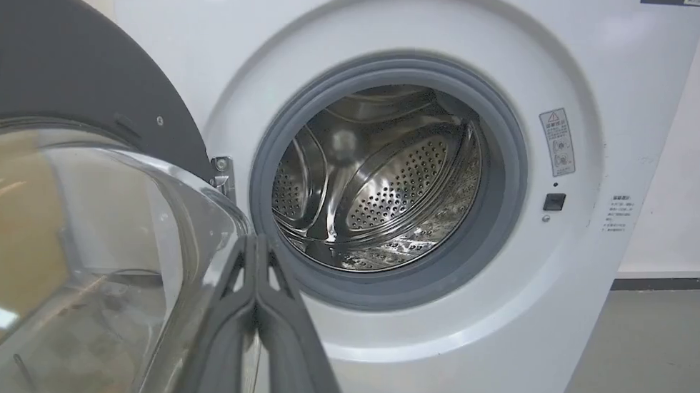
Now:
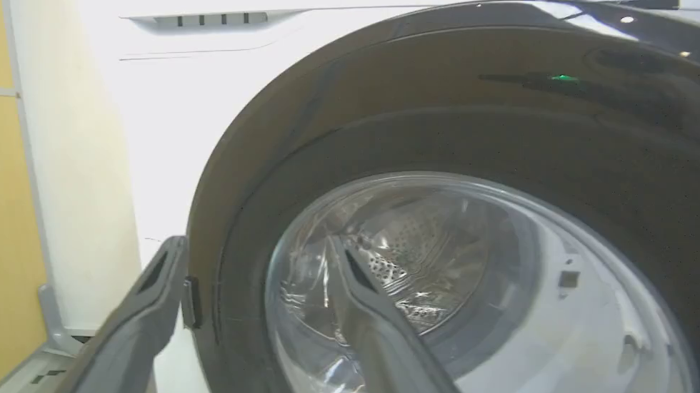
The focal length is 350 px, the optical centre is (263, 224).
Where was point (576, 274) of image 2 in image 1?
[562, 196]
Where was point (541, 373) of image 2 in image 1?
[521, 292]
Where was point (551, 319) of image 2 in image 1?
[533, 241]
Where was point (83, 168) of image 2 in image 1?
hidden
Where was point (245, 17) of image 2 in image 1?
out of view
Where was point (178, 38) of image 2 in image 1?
out of view
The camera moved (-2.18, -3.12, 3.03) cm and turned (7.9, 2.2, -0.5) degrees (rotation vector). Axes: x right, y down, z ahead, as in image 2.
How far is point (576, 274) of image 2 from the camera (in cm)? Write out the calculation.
Same point in image 1: (562, 196)
Lens distortion: too large to triangulate
Depth ≈ 39.5 cm
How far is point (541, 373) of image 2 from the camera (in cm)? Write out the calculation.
Same point in image 1: (521, 292)
Lens distortion: too large to triangulate
Depth ≈ 43.0 cm
